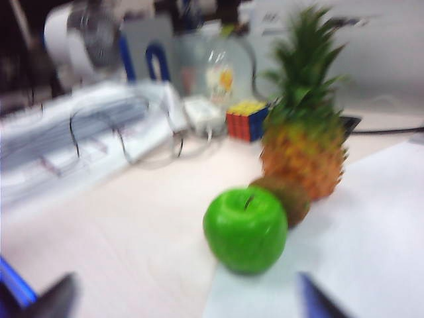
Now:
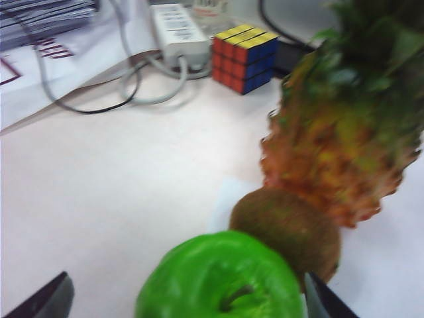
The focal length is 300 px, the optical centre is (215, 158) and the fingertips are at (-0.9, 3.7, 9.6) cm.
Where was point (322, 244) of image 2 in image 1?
[293, 192]
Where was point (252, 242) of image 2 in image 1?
[255, 188]
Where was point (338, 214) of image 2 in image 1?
[308, 185]
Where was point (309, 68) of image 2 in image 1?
[271, 113]
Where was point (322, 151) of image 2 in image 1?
[286, 149]
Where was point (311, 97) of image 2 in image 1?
[274, 125]
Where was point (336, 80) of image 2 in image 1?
[282, 115]
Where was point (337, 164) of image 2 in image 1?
[295, 154]
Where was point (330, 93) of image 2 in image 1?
[281, 121]
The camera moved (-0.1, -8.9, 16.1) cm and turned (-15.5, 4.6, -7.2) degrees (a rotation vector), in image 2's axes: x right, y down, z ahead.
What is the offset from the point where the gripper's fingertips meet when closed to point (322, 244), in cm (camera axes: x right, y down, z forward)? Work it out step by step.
In image 1: (293, 192)
Lens distortion: small
Corrected for the turn = (293, 192) rotated by (15.5, -4.6, 7.2) degrees = (268, 119)
Parallax in y = 119 - 244 = -125 px
Pixels from centre = 119 - 158 = -39 px
Depth = (focal length * move down - pixels from centre * move ahead) / parallax = (300 * (-8.9) - (-39) * 16.1) / (-125) = (-2670 - (-627.9)) / (-125) = -2042.1 / (-125) = 16.3 cm
Right of the camera = (x - centre x) * depth / focal length = (322 - 215) * 16.3 / 300 = 5.8 cm
Down from the camera = (y - centre y) * depth / focal length = (244 - 158) * 16.3 / 300 = 4.7 cm
From the fingertips = (right, down, depth) - fingertips = (5.8, 4.7, 16.3) - (-0.9, 3.7, 9.6) = (6.7, 1.0, 6.7) cm
Between the fingers? no
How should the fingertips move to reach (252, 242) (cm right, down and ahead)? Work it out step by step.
In image 1: (255, 188)
Lens distortion: small
Corrected for the turn = (255, 188) rotated by (15.5, -4.6, 7.2) degrees = (232, 110)
Parallax in y = 110 - 242 = -132 px
Pixels from centre = 110 - 158 = -48 px
Depth = (focal length * move down - pixels from centre * move ahead) / parallax = (300 * (-8.9) - (-48) * 16.1) / (-132) = (-2670 - (-772.8)) / (-132) = -1897.2 / (-132) = 14.4 cm
Right of the camera = (x - centre x) * depth / focal length = (252 - 215) * 14.4 / 300 = 1.8 cm
Down from the camera = (y - centre y) * depth / focal length = (242 - 158) * 14.4 / 300 = 4.0 cm
From the fingertips = (right, down, depth) - fingertips = (1.8, 4.0, 14.4) - (-0.9, 3.7, 9.6) = (2.7, 0.3, 4.8) cm
Between the fingers? no
